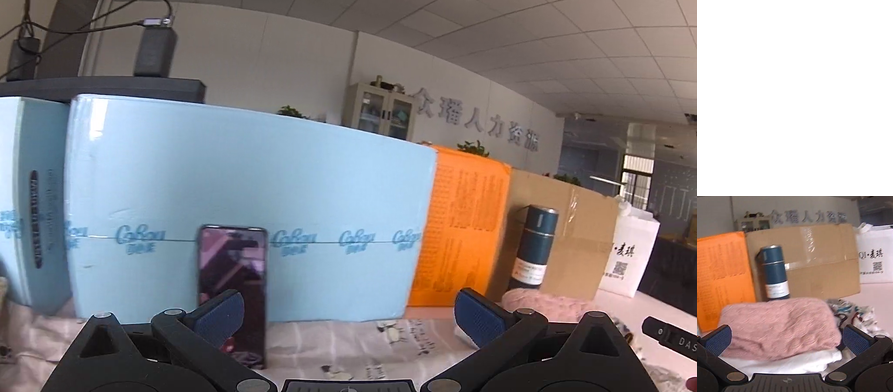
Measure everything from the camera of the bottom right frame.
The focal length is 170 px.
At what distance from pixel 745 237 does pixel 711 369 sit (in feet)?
1.578

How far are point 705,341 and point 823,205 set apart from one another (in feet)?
17.884

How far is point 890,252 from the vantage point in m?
0.670

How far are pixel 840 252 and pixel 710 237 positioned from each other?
439mm

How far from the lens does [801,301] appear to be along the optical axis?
1.138ft

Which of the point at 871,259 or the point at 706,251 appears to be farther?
the point at 871,259

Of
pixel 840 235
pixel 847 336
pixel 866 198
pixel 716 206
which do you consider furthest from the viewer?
pixel 866 198

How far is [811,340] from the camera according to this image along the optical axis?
0.878 feet

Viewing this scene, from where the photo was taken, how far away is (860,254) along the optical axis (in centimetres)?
70.8

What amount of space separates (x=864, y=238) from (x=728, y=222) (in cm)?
369.5

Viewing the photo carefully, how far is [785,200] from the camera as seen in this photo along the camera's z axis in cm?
413.1

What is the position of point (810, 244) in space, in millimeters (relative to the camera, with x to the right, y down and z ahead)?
(53, -163, 560)

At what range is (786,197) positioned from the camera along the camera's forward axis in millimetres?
4128

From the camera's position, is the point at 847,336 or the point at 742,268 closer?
the point at 847,336

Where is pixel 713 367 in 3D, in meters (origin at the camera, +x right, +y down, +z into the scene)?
(-0.034, 0.031, 0.062)

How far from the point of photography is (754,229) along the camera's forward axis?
3550 mm

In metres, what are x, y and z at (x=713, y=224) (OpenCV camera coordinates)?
(-1.830, -1.570, 3.385)

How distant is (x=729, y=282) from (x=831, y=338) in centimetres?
34.7

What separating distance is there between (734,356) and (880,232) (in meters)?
0.701

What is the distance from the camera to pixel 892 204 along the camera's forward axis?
14.745 feet

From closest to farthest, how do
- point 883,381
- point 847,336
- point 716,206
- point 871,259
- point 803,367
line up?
point 883,381
point 847,336
point 803,367
point 871,259
point 716,206

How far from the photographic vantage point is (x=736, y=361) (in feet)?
0.861

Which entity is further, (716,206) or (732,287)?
(716,206)
